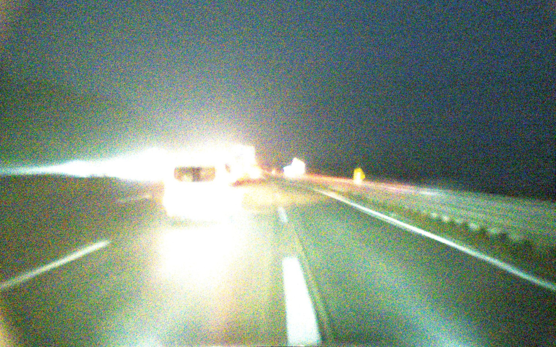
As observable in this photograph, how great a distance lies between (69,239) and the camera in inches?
401

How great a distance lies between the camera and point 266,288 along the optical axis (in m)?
6.26

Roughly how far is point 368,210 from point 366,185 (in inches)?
280

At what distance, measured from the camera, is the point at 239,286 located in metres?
6.26

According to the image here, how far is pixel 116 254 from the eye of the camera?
27.7 ft

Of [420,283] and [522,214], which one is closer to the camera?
[420,283]

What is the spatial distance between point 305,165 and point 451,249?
223 feet

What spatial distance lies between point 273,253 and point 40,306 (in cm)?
430

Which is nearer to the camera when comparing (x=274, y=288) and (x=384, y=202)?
(x=274, y=288)

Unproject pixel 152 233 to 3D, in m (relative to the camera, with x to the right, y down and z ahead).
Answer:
(-3.10, 1.42, 11.11)

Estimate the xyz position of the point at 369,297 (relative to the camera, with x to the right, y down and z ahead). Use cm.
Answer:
(110, 153, 589)

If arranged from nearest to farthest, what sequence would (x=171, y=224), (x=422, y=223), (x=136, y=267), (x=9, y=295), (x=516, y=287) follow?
(x=9, y=295) → (x=516, y=287) → (x=136, y=267) → (x=171, y=224) → (x=422, y=223)

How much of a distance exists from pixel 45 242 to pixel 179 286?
4.98 metres

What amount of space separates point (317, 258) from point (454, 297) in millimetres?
2910

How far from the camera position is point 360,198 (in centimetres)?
2415

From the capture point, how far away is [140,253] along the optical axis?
849cm

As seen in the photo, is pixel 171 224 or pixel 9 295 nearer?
pixel 9 295

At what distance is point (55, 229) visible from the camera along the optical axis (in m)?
11.9

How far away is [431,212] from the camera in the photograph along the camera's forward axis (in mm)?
15548

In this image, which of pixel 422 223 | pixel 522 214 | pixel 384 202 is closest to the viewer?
pixel 522 214

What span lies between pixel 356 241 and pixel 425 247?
1.46 m

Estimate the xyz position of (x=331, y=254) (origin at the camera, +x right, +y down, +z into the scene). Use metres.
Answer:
(0.91, 1.49, 8.73)

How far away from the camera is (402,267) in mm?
7806
